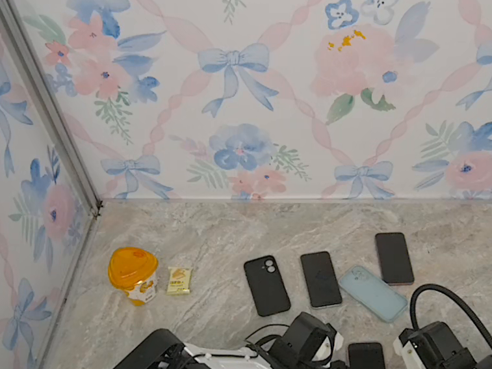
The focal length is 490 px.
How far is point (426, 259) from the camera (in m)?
1.13
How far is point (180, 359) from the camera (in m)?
0.55
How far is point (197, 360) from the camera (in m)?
0.54
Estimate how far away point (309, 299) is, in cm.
104.7
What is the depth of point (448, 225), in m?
1.19
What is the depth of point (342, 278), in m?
1.08
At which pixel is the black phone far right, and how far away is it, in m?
(396, 268), 1.097 m
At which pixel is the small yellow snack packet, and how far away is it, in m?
(179, 278), 1.069 m
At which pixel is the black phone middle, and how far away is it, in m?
(322, 284), 1.091 m
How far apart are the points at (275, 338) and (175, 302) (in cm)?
35.9
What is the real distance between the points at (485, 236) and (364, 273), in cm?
32.5
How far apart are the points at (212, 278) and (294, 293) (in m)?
0.19
